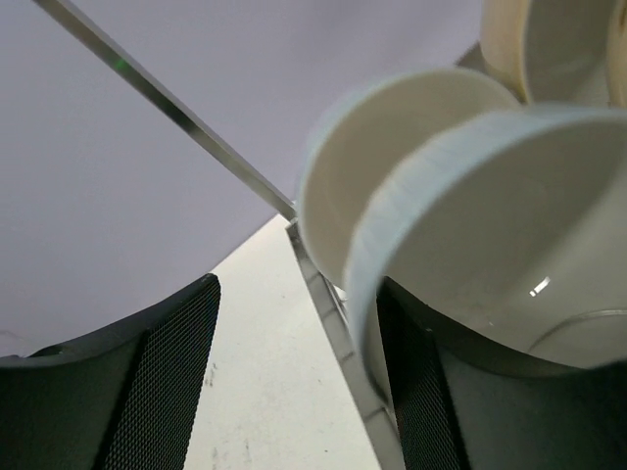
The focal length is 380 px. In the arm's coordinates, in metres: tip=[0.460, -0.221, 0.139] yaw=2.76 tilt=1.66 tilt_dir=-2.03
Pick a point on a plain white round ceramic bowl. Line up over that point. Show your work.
Plain white round ceramic bowl: pixel (386, 119)
Spot straight below the gripper: (447, 395)
Error right in the image ≈ 0.053 m (measured in the arm's xy plane; from this camera angle, the point appears left of the landing spot)
Error up in the image ≈ 0.067 m
Image right, in the arm's axes = (cos(yaw), sin(yaw)) = (cos(2.76), sin(2.76)) = (-0.928, 0.372)
Image up, in the arm's axes = (-sin(yaw), cos(yaw)) = (-0.372, -0.928)
Move = error right × image right + error up × image up = 0.053 × (-0.928, 0.372) + 0.067 × (-0.372, -0.928) = (-0.074, -0.042) m
Goal = tip + move = (0.460, -0.221) + (-0.074, -0.042) = (0.386, -0.263) m
Distance to move = √((-0.074)² + (-0.042)²) = 0.085 m
Lined up already (within 0.02 m)? 0.085 ≥ 0.02, so no
